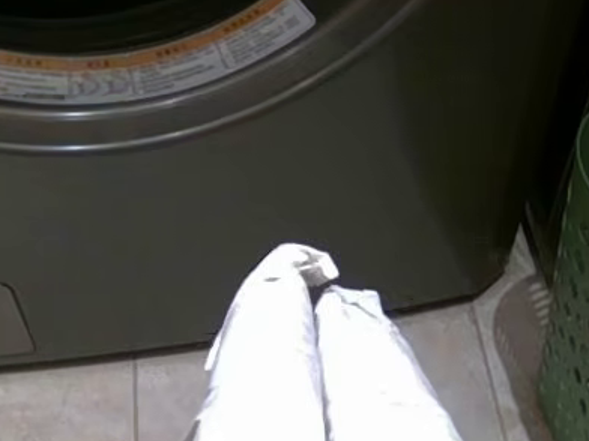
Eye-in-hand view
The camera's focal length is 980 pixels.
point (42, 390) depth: 902mm
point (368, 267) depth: 878mm
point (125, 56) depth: 698mm
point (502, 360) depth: 928mm
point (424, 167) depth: 795mm
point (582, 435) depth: 761mm
